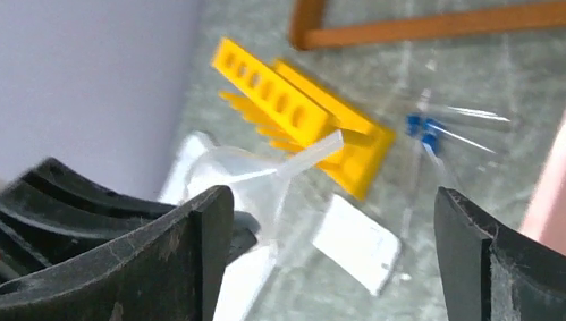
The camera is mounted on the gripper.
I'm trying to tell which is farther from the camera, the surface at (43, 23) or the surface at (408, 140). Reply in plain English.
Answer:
In this photo, of the surface at (43, 23) and the surface at (408, 140), the more distant one is the surface at (43, 23).
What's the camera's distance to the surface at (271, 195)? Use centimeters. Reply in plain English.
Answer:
The depth of the surface at (271, 195) is 26.1 centimetres.
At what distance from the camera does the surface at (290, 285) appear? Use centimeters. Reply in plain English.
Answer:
In camera coordinates, the surface at (290, 285) has a depth of 56.3 centimetres.
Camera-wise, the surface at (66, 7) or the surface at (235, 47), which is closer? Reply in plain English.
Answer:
Of the surface at (235, 47) and the surface at (66, 7), the one nearer the lens is the surface at (235, 47).
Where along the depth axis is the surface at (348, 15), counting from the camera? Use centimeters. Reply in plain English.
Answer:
The camera's distance to the surface at (348, 15) comes out to 56.5 centimetres.
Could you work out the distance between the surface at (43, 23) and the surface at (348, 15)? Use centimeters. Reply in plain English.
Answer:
From the surface at (43, 23) to the surface at (348, 15) it is 45.8 centimetres.
